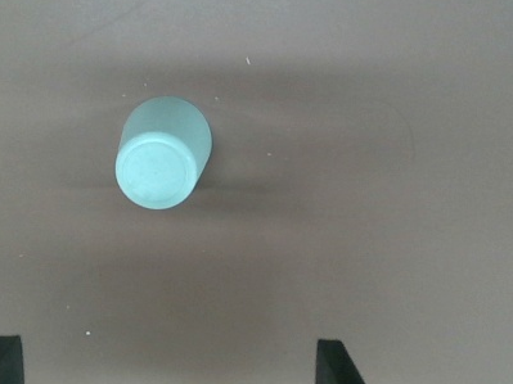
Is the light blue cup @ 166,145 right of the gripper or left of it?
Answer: Left, no doubt.
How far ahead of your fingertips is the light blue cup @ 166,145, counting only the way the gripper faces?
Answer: About 17.8 cm.
